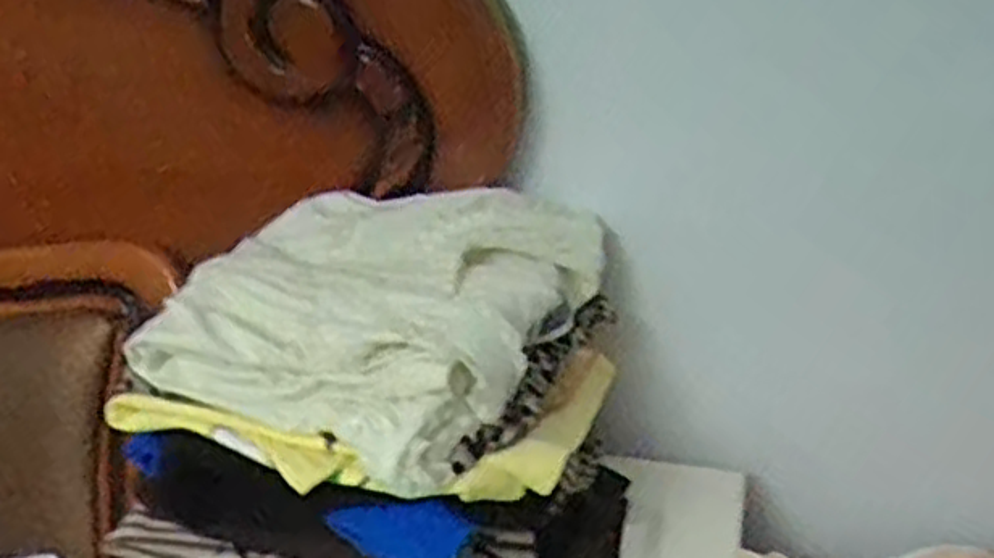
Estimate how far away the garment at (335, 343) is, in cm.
73.2
